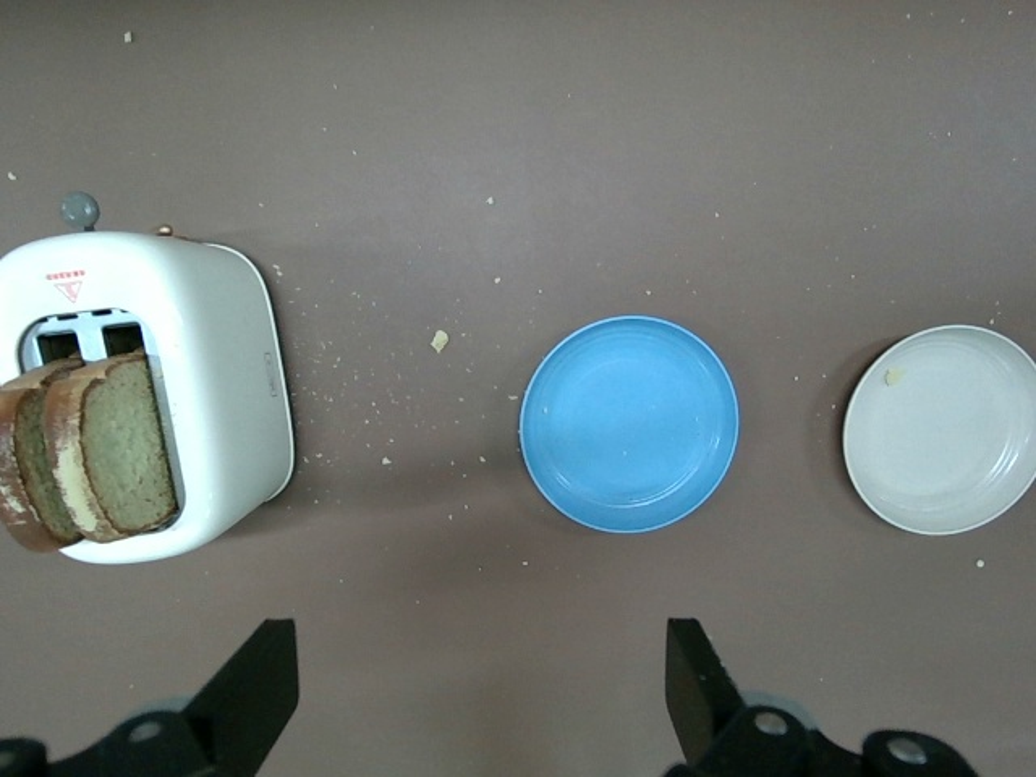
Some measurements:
Operator: In this image, is the blue plate narrower than 3 inches? (yes/no)
Robot: no
Operator: Kindly provide the distance between the toaster at pixel [227, 389] and the blue plate at pixel [628, 424]. Report lengths in inches. Just the number.
Robot: 13.3
Operator: Of the toaster and the blue plate, which is a longer way from the camera?
Robot: blue plate
